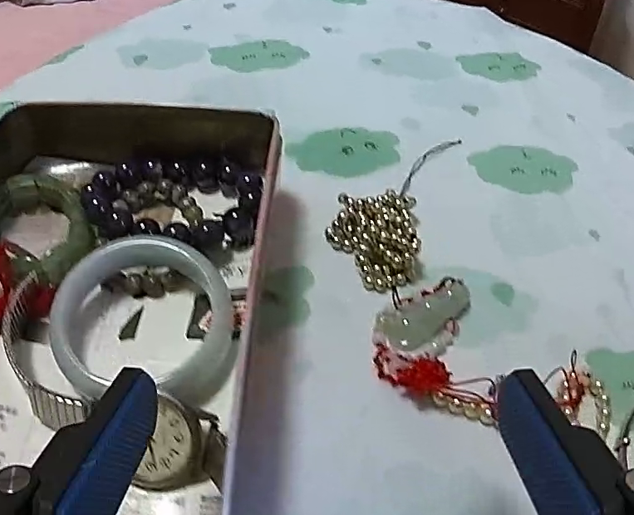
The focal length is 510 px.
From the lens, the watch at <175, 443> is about 6.1 in away.
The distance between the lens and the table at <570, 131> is 12.2 in.
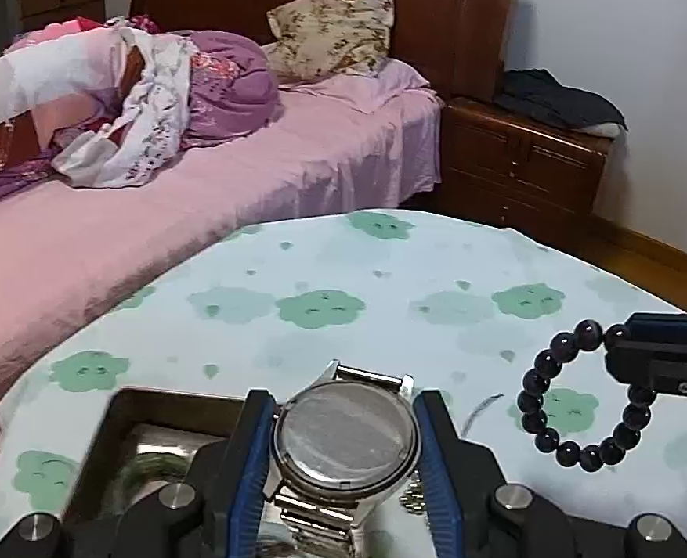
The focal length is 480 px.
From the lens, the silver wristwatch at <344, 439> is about 4.1 in away.
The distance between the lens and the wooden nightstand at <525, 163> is 53.3 in.
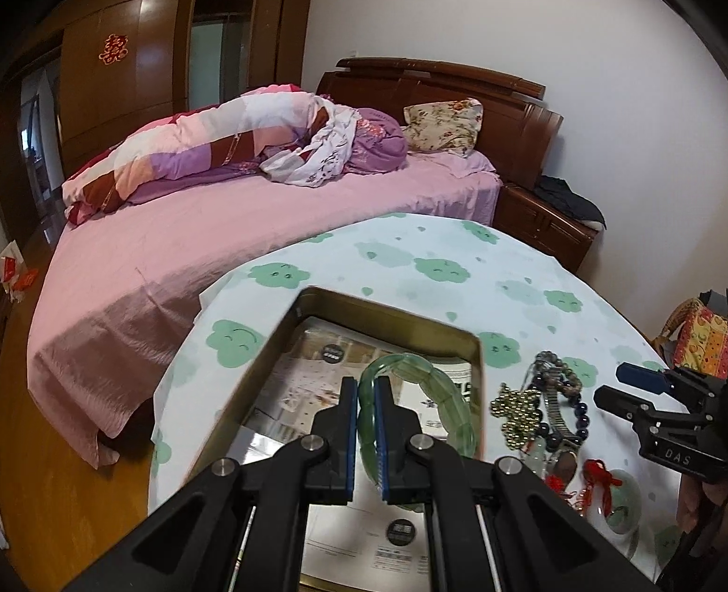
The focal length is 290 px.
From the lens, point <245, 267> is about 12.1 in away.
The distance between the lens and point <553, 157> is 49.6 in.
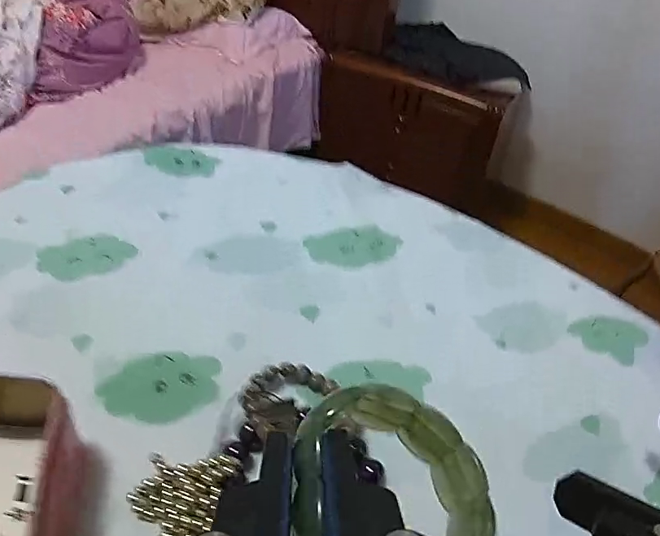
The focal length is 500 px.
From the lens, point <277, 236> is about 13.8 in away.
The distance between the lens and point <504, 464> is 9.1 in.
